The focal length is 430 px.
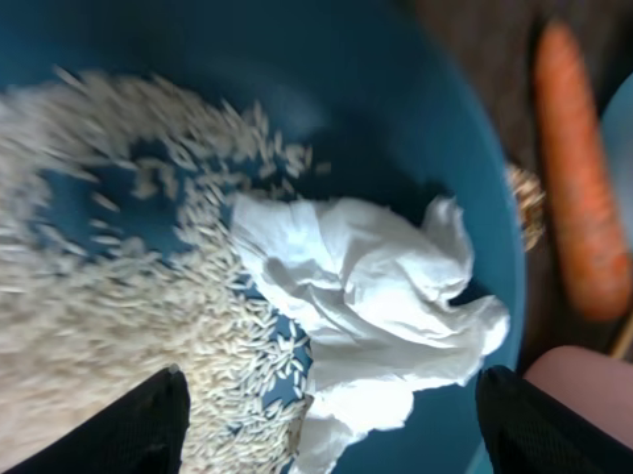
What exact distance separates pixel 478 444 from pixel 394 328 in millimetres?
48

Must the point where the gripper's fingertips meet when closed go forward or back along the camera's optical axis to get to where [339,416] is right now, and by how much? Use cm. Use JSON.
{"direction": "forward", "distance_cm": 4.2}

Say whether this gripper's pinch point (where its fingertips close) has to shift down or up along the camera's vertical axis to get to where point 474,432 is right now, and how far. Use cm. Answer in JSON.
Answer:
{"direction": "down", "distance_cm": 3.2}

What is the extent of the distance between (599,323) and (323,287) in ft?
0.573

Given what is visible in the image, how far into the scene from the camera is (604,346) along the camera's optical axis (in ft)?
0.764

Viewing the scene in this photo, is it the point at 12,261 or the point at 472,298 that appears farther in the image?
the point at 472,298

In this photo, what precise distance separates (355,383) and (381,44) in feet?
0.325

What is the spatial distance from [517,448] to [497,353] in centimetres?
6.3

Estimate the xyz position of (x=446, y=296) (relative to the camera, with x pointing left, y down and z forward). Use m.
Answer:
(-0.041, 0.019, 0.132)

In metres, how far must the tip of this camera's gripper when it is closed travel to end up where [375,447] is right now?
0.081

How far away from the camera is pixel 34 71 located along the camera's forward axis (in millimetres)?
108

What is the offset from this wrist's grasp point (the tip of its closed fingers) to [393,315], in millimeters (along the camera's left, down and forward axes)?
(-21, -9, 40)

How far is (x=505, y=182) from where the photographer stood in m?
0.121

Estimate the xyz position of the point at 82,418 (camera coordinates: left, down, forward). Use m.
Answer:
(0.070, 0.054, 0.130)

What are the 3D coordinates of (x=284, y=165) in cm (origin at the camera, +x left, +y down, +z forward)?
(1.0, -2.4, 14.1)

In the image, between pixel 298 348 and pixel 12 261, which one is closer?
pixel 12 261

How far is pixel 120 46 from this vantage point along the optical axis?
0.114 m

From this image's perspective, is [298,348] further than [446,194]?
Yes

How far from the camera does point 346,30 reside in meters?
0.110

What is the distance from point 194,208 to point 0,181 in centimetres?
4.9

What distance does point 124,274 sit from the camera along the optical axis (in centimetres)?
12.8

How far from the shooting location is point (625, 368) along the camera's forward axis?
0.185m

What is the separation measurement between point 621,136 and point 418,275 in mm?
125

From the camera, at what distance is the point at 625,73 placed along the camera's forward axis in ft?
0.641

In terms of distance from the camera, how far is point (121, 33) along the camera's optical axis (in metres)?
0.112
